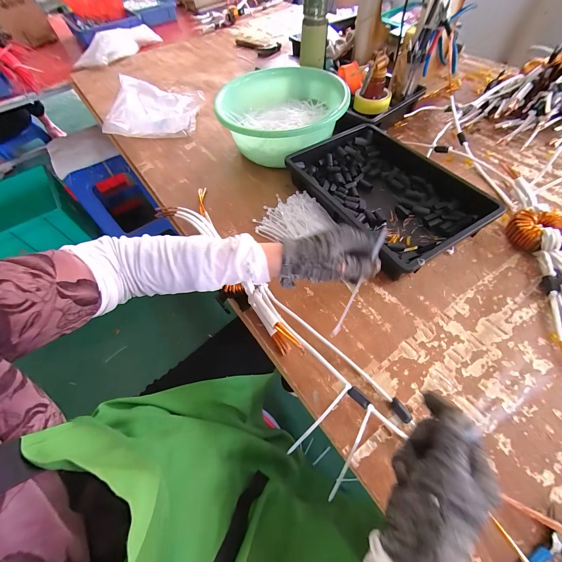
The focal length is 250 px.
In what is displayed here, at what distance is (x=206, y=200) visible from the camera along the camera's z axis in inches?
23.68

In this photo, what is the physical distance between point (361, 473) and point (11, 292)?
404 millimetres

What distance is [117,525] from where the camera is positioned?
0.232 meters

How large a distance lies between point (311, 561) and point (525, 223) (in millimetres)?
654

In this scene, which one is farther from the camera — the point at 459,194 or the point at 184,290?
the point at 459,194

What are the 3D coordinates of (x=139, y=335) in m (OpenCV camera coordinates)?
(-0.666, 0.258, 1.203)

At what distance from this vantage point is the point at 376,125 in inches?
24.75

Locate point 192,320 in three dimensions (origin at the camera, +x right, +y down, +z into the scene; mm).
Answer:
(-433, 195, 1244)

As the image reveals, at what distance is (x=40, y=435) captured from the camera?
204 millimetres

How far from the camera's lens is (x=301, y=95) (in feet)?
2.231

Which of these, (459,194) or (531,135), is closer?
(459,194)

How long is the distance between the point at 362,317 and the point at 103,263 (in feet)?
1.212

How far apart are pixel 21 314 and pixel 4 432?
0.286ft

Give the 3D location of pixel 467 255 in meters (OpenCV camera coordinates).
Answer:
(0.346, -0.047, 0.472)

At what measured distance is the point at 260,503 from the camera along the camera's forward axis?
1.372 feet

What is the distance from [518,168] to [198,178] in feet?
2.491

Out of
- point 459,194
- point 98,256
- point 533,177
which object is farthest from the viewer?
point 533,177

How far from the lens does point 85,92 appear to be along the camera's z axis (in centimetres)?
92.2

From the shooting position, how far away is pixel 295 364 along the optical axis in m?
0.388

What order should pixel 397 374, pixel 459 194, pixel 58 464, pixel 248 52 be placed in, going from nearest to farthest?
pixel 58 464 → pixel 397 374 → pixel 459 194 → pixel 248 52

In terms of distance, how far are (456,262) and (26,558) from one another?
2.028 ft

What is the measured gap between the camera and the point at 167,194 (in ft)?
1.979

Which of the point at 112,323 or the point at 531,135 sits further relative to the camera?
the point at 112,323
